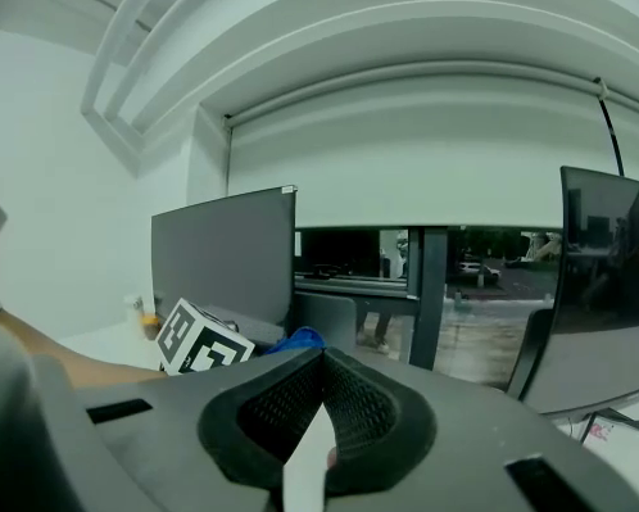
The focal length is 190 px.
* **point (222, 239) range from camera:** 38.0 centimetres
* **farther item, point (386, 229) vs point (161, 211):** Point (161, 211)
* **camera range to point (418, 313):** 62.0 centimetres
